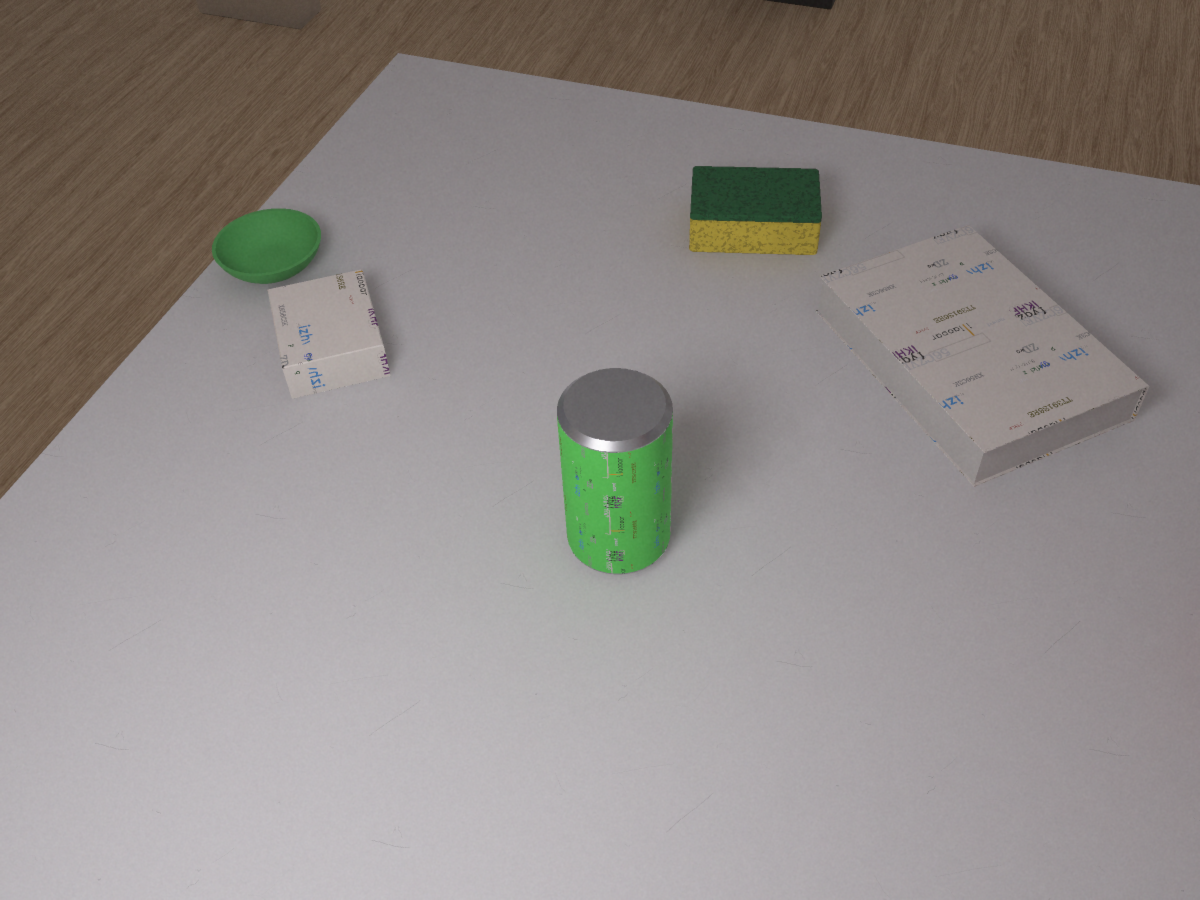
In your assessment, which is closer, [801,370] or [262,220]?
[801,370]

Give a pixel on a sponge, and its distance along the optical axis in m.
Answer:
(755, 210), 0.924 m

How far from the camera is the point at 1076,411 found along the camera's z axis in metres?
0.776

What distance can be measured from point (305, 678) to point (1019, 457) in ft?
1.562

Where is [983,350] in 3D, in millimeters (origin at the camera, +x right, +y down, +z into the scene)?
(264, -68, 817)

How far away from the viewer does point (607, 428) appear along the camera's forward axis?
659 mm

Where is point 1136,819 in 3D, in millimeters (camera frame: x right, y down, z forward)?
(282, 195, 625)

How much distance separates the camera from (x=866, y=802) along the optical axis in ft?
2.086

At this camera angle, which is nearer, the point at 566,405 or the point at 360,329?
the point at 566,405

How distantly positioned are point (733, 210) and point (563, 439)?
336 mm

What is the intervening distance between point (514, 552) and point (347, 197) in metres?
0.417

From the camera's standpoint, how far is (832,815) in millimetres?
632

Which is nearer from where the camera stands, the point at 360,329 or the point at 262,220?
the point at 360,329

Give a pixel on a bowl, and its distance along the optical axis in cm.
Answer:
(267,245), 96.9 cm

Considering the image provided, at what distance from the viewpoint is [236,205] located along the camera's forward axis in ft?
6.845

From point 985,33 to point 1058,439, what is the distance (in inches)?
73.73

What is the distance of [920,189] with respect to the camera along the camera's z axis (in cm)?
99.9

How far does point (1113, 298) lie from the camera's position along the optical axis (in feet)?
2.952

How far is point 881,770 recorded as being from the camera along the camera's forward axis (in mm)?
648
